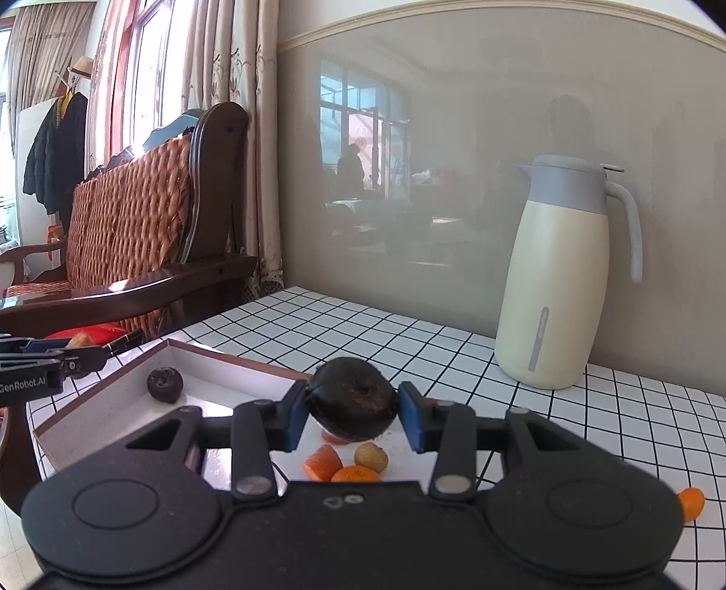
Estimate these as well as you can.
dist the orange chunk at (323,463) to the small dark fruit at (164,383) = 200mm.
Euclidean the surface at (157,218)–the box at (91,408) = 512mm.
the surface at (247,170) observed depth = 644mm.
depth reading for the checked table at (613,431) = 269mm.
dist the small tan fruit at (371,456) to the dark round fruit at (354,399) = 142mm.
more distant: the cream jug at (561,277) or the dark round fruit at (354,399) = The cream jug.
farther from lens, the orange chunk at (323,463) or the small dark fruit at (164,383) = The small dark fruit.
the small tan fruit at (371,456) depth (from camera) = 243mm.
